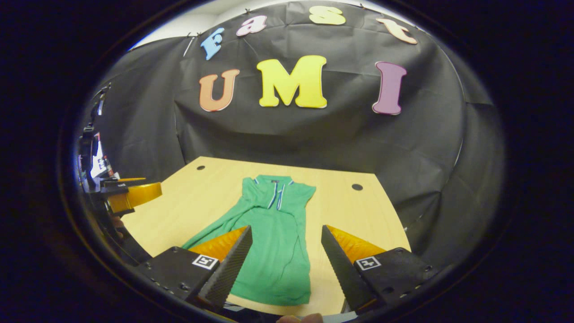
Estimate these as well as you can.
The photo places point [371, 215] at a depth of 41 centimetres.
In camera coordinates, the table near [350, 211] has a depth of 44 centimetres.
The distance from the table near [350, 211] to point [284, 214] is 23 centimetres.
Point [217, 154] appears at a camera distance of 93 centimetres.
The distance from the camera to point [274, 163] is 84 centimetres.
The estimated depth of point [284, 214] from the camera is 44 centimetres.
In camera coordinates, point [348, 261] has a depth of 7 centimetres.
